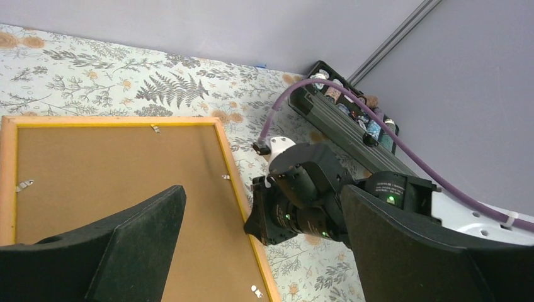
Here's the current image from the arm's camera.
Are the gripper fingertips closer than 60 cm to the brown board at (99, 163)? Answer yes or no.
yes
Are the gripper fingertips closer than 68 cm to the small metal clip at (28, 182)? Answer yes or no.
yes
